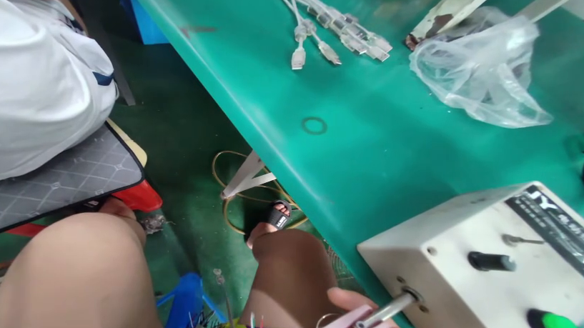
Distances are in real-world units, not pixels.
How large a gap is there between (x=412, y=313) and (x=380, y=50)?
1.377ft

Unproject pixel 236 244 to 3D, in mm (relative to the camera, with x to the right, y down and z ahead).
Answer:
(-229, 445, 871)

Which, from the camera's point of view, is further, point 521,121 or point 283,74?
point 521,121

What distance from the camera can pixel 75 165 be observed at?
348 millimetres

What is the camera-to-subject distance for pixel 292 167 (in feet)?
0.72

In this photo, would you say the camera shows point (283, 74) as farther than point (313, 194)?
Yes

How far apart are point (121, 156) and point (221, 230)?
0.62 metres

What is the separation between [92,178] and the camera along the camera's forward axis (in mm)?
349

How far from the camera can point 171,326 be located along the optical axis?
38.0 centimetres

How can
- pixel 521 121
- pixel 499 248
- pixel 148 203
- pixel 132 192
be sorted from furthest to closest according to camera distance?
pixel 148 203
pixel 132 192
pixel 521 121
pixel 499 248

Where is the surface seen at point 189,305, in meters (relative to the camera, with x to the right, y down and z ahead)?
(-0.254, 0.471, 0.487)

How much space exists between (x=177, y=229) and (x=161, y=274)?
0.22m

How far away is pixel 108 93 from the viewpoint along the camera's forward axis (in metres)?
0.37

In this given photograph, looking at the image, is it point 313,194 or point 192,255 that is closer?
point 313,194

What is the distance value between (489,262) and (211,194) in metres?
0.93

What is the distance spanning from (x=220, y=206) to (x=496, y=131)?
853mm

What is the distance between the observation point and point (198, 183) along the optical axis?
0.95m

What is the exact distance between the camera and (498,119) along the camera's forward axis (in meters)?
0.38

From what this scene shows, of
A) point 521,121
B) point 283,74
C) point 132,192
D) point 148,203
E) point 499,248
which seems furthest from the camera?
point 148,203

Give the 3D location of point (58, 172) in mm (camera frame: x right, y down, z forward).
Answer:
(-432, 20, 331)

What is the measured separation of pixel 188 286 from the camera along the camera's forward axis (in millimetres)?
601

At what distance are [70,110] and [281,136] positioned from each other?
322 millimetres

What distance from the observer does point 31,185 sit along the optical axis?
0.30m
